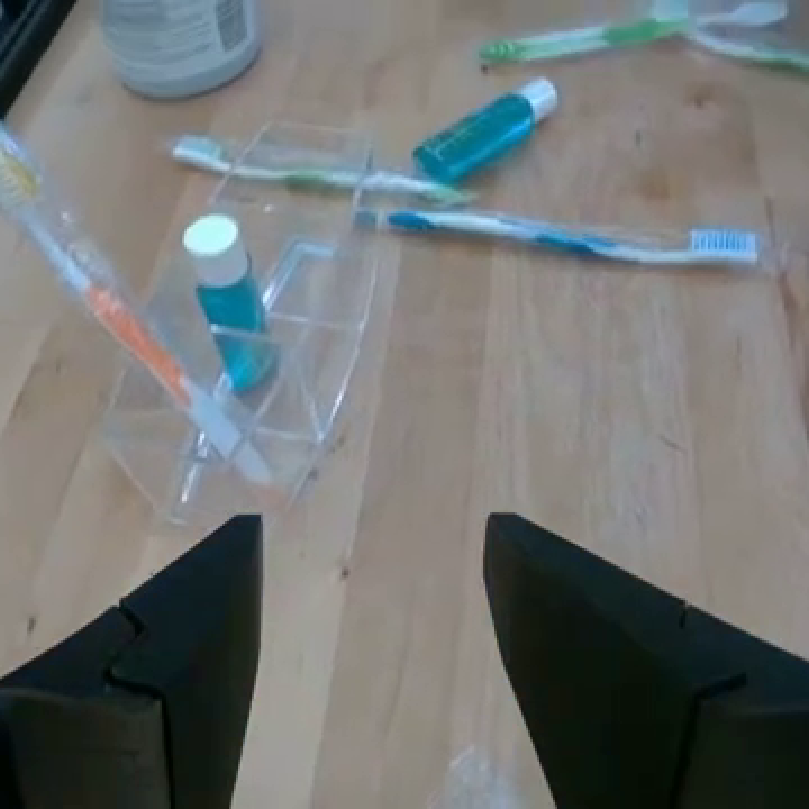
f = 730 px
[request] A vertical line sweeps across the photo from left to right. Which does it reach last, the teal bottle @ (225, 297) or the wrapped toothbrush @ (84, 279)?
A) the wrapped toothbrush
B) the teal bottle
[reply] B)
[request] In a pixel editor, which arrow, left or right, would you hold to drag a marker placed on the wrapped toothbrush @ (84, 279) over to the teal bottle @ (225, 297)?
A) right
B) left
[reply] A)
